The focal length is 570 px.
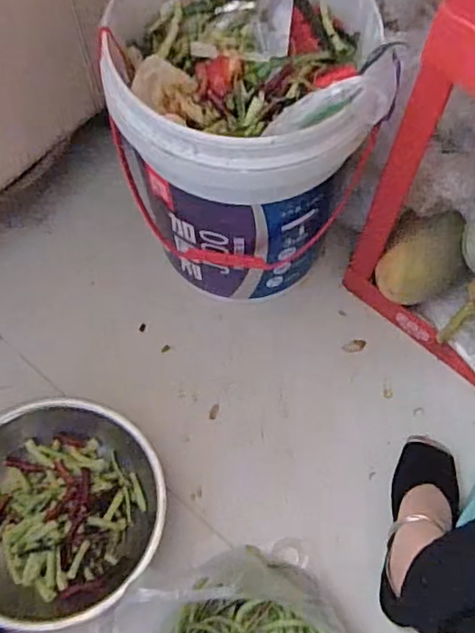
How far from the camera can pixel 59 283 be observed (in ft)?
3.001

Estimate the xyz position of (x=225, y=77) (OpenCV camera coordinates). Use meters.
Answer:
(-0.012, -0.247, 0.644)

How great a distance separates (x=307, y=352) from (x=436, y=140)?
0.334 metres

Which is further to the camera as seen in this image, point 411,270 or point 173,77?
point 411,270

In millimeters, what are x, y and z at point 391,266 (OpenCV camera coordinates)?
(212, -65, 792)

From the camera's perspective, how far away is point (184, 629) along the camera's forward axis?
66.2cm

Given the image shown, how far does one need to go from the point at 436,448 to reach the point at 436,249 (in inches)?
10.77

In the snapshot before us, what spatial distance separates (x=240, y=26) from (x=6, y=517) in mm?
656

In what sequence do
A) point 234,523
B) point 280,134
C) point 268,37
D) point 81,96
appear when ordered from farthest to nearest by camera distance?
1. point 81,96
2. point 234,523
3. point 268,37
4. point 280,134

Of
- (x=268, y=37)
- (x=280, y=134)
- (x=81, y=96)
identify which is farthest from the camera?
(x=81, y=96)

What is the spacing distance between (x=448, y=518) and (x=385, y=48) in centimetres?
55.0

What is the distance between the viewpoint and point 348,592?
27.90 inches

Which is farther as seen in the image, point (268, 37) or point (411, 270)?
point (411, 270)

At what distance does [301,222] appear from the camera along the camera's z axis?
74.5cm

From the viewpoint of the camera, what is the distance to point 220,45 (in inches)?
25.68

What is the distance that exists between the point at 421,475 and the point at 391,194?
0.374m

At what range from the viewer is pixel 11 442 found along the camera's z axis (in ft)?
2.537

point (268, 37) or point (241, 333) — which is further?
point (241, 333)

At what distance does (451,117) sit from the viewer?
67.8 cm

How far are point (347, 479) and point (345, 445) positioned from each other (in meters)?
0.051

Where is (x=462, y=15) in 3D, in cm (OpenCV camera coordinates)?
(18.6, -24.5, 50.5)

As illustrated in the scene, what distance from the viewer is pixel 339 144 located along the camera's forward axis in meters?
0.623

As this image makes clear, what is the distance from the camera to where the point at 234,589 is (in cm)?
56.2
